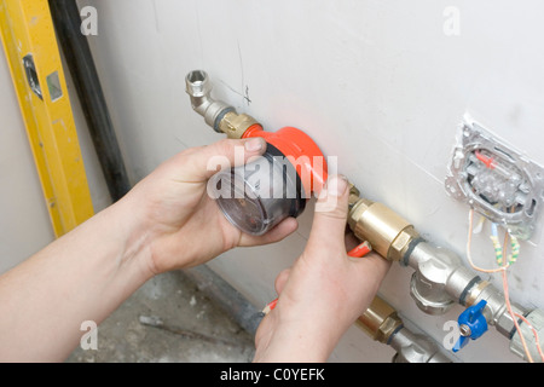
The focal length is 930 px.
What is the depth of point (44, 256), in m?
0.863
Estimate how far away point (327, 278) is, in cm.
78.4
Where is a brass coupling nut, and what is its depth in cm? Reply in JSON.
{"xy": [381, 229], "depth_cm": 80.0}
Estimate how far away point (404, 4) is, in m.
0.683
